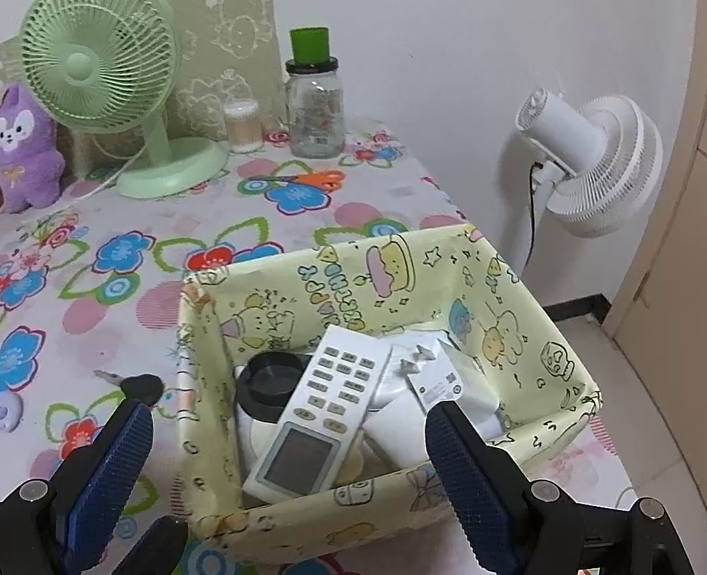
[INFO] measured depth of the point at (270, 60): 586mm
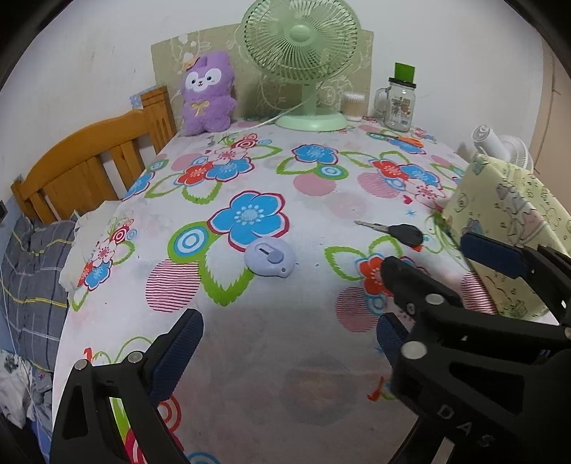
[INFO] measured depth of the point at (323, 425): 93mm
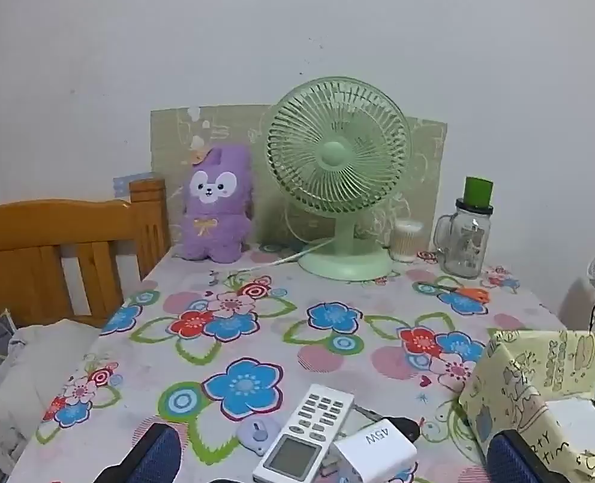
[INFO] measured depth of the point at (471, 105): 674mm
